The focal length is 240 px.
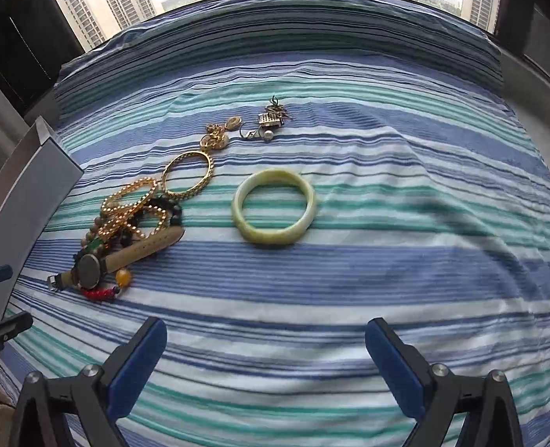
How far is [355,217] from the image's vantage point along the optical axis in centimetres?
22.2

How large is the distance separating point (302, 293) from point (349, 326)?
49 millimetres

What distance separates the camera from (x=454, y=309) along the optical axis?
167mm

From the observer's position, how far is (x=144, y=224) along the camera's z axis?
0.814 feet

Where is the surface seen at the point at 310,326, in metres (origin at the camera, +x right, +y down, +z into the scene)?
(0.029, 0.083, 0.182)

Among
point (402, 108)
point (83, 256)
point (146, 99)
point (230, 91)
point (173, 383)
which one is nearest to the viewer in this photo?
point (173, 383)

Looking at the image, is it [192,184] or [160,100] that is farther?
[160,100]

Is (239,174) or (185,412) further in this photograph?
(239,174)

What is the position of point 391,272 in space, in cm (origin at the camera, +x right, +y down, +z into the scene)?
(10.4, 4.1, 19.4)

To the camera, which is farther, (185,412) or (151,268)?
(151,268)

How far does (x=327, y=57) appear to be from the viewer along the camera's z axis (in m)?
0.380

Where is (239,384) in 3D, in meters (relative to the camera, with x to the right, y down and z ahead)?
(-0.028, 0.130, 0.164)

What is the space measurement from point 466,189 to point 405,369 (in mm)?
262

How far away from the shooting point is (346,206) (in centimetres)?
22.9

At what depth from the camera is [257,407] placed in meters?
0.153

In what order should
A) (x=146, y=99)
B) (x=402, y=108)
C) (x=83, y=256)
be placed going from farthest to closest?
(x=146, y=99), (x=402, y=108), (x=83, y=256)

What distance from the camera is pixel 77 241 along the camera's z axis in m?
0.254

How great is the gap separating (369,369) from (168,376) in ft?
0.576

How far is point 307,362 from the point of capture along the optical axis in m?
0.168

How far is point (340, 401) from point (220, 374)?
0.103 m

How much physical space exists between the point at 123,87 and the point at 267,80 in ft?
1.201

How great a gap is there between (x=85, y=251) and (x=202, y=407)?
0.213m

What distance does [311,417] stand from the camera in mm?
144
